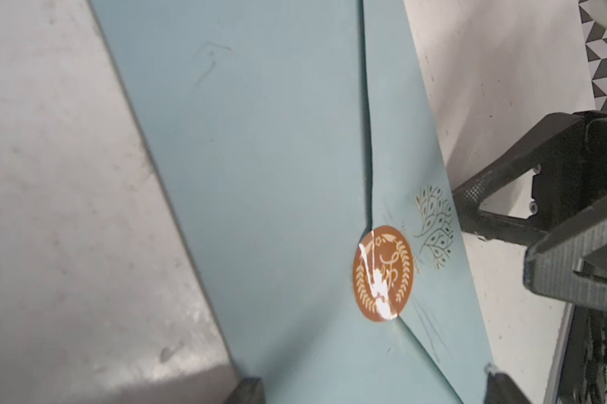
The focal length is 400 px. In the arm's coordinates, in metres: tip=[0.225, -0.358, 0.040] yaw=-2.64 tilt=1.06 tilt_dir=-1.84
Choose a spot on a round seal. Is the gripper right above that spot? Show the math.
Round seal: at (382, 263)
Where the gripper would land: (286, 365)
Error right in the image ≈ 0.039 m
Error up in the image ≈ 0.024 m
Image right, in the arm's axes = (cos(yaw), sin(yaw)) = (cos(-2.64), sin(-2.64)) = (-0.877, -0.481)
Image up, in the arm's axes = (-sin(yaw), cos(yaw)) = (0.481, -0.877)
Move = error right * image right + error up * image up = 0.039 * (-0.877, -0.481) + 0.024 * (0.481, -0.877) = (-0.023, -0.040) m
Target = tip + move = (0.225, -0.358) + (-0.023, -0.040) = (0.202, -0.398) m
Distance to move = sqrt((-0.023)^2 + (-0.040)^2) = 0.046 m
Lined up (within 0.02 m)? 0.046 >= 0.02, so no
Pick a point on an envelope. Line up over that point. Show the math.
Envelope: at (246, 1)
Where the gripper would land: (286, 365)
Error right in the image ≈ -0.024 m
Error up in the image ≈ 0.090 m
Image right, in the arm's axes = (cos(yaw), sin(yaw)) = (cos(-2.64), sin(-2.64)) = (-0.877, -0.481)
Image up, in the arm's axes = (-sin(yaw), cos(yaw)) = (0.481, -0.877)
Move = error right * image right + error up * image up = -0.024 * (-0.877, -0.481) + 0.090 * (0.481, -0.877) = (0.064, -0.067) m
Target = tip + move = (0.225, -0.358) + (0.064, -0.067) = (0.289, -0.425) m
Distance to move = sqrt(0.064^2 + (-0.067)^2) = 0.093 m
Lined up already (within 0.02 m)? 0.093 >= 0.02, so no
